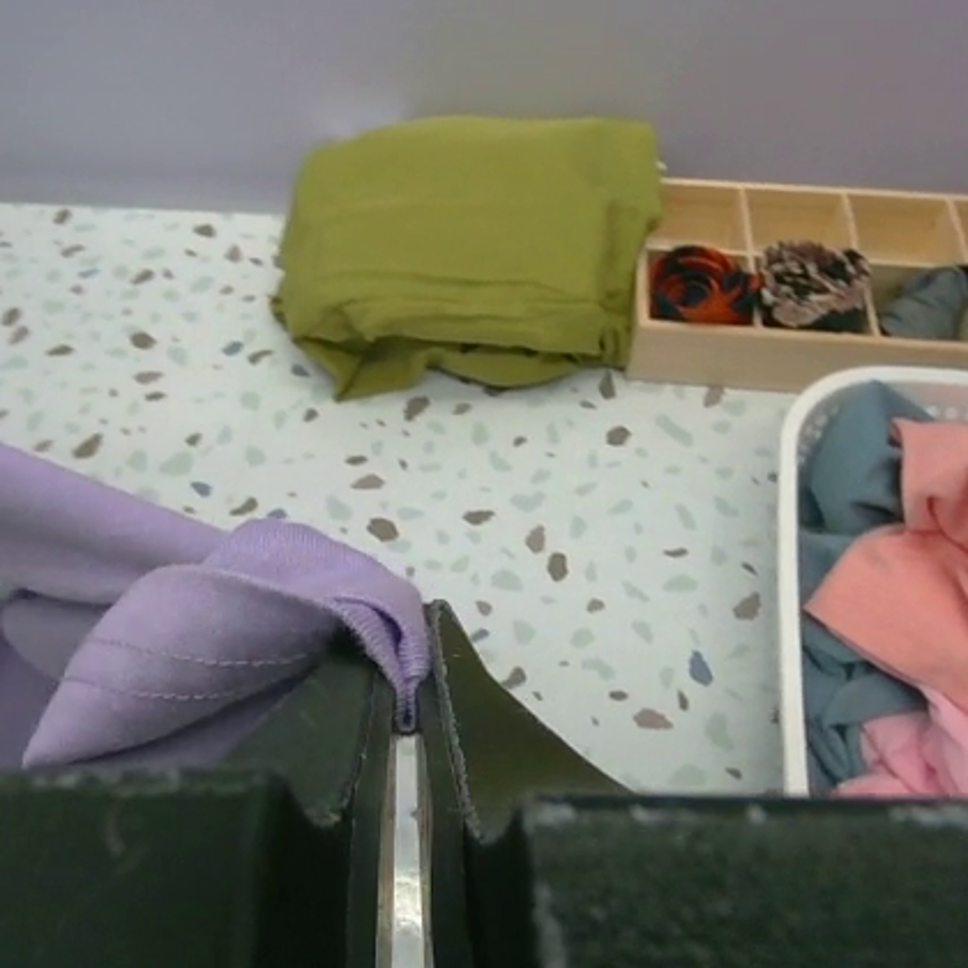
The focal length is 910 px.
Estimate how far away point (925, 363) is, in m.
0.59
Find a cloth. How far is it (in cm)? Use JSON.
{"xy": [459, 245], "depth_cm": 59.5}
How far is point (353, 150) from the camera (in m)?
0.64
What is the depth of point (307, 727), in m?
0.09
